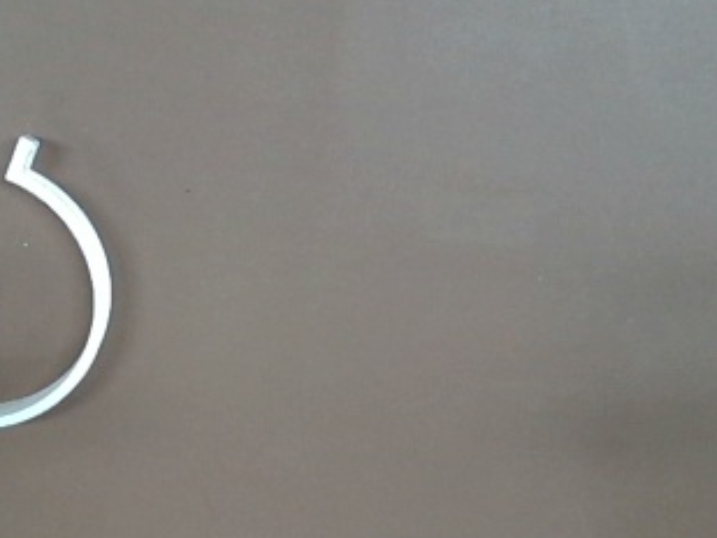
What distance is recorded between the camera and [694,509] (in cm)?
60.9

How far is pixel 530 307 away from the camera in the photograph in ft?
1.86

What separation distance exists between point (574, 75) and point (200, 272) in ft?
0.80

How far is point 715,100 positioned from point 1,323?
0.44m

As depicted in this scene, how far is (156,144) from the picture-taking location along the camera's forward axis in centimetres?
51.1

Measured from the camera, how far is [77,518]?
1.782 feet

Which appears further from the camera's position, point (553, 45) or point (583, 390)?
point (583, 390)

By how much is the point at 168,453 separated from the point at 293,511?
0.09m

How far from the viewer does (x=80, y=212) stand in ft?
1.64

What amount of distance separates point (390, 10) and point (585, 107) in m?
0.13

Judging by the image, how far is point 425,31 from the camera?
0.53 meters

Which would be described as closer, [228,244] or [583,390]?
[228,244]

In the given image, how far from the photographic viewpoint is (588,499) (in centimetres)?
59.6

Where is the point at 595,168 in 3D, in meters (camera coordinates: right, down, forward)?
(0.136, -0.058, 0.556)

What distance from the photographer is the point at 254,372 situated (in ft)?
1.79

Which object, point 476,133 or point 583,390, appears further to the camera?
point 583,390

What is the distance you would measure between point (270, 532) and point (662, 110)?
0.35 m

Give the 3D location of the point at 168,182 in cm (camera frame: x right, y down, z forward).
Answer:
(-11.1, -5.0, 51.6)

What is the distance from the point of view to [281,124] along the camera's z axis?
1.708 ft

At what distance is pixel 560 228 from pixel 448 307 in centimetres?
8.0

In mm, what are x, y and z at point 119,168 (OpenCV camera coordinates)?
(-138, -58, 509)
